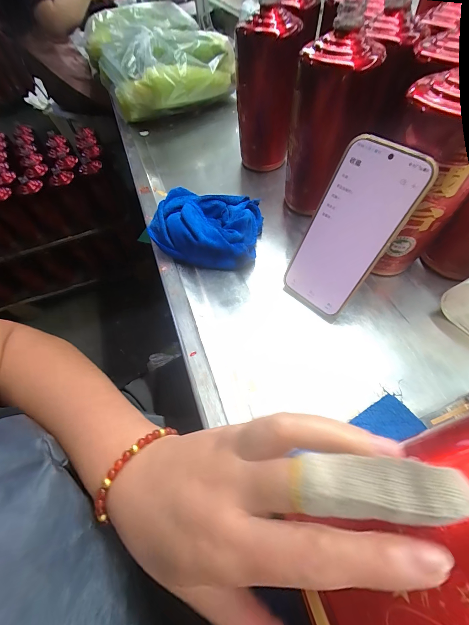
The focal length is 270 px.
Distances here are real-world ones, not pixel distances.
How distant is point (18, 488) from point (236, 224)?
1.024 ft

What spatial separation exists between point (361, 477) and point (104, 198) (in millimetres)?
1203

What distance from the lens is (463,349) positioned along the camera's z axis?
0.272m

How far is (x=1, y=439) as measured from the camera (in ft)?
0.549

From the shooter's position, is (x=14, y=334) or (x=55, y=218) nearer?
(x=14, y=334)

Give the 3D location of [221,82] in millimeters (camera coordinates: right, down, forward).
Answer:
(-26, -440, 516)

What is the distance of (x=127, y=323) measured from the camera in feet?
3.722

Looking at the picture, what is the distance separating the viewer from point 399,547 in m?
0.096

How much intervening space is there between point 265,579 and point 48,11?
102.1 centimetres

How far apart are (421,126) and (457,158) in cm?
3.6

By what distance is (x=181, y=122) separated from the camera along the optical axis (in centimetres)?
55.2

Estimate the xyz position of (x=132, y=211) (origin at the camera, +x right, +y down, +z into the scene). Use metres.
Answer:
(-0.405, -0.400, 1.068)

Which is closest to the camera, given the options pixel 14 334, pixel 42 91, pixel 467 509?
pixel 467 509

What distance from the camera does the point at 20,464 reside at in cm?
16.8

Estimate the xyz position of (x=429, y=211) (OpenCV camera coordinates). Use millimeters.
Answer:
(170, -88, 234)

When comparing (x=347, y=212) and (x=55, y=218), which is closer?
(x=347, y=212)

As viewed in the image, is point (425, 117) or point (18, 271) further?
point (18, 271)

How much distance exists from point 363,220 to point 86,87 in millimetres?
1231

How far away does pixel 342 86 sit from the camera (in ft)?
0.846

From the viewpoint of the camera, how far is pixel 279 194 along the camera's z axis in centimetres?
40.7

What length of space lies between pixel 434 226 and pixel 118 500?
0.332 metres

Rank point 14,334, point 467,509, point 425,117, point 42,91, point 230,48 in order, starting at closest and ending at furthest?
1. point 467,509
2. point 425,117
3. point 14,334
4. point 230,48
5. point 42,91

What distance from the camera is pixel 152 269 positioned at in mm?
1180
